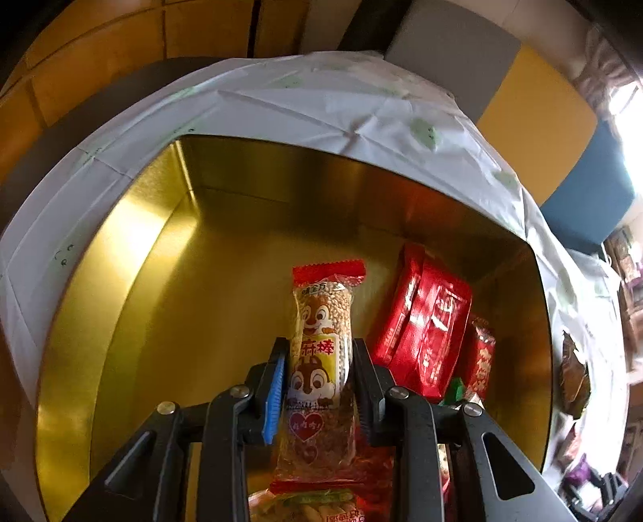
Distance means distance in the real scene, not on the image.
Measure the straight-line distance from point <168, 298> to point <385, 348>. No need to be exact.
About 0.13 m
Point <422, 466> closer than point <181, 232>?
Yes
If I'm looking through this camera, how far away is point <516, 198>? No need to be exact.
About 0.25 m
which is nearer, point <385, 348> or point <483, 232>
Point <385, 348>
